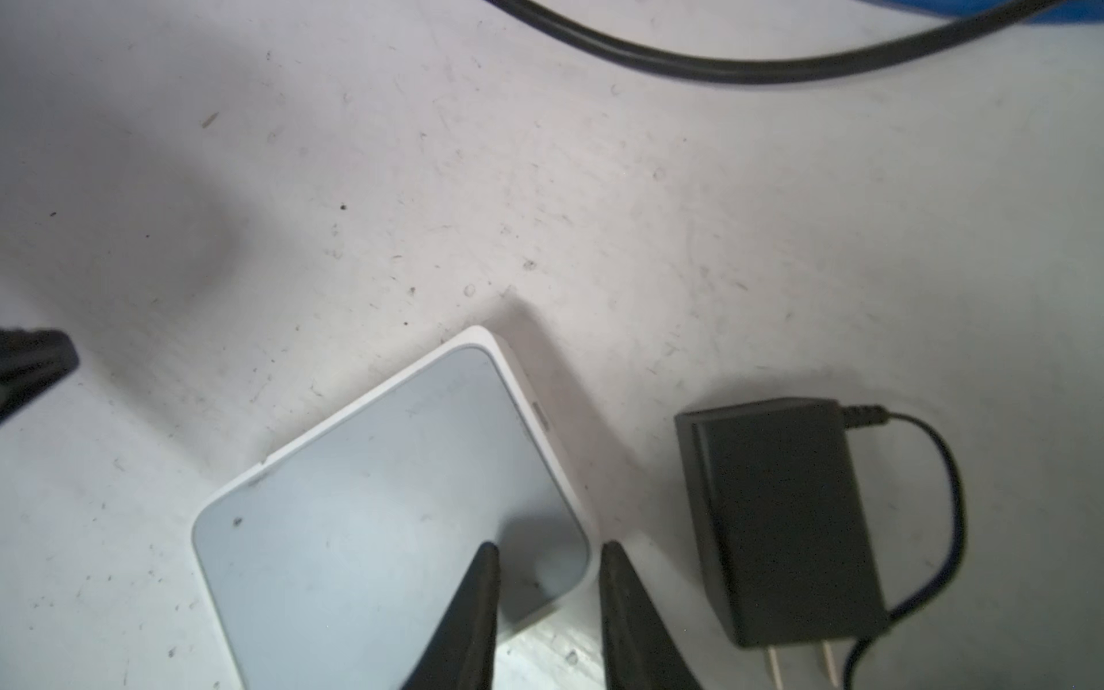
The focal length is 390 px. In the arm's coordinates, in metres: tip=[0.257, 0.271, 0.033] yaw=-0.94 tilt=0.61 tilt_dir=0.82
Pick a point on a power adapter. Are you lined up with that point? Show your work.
Power adapter: at (782, 519)
Spot straight below the gripper: (546, 558)
Gap right in the image ≈ 0.055 m
Gap up in the image ≈ 0.011 m
Image right, in the arm's axes = (cos(yaw), sin(yaw)) = (cos(-0.94), sin(-0.94)) = (0.590, -0.808)
Image up, in the arm's axes = (-sin(yaw), cos(yaw)) = (0.808, 0.590)
Move = gap right × image right + gap up × image up = 0.055 × (0.590, -0.808) + 0.011 × (0.808, 0.590) = (0.041, -0.038) m
Goal = tip + move = (0.257, 0.271) + (0.041, -0.038) = (0.298, 0.233) m
Distance to move = √(0.041² + (-0.038)²) = 0.056 m
Lined up (within 0.02 m)? 0.056 ≥ 0.02, so no
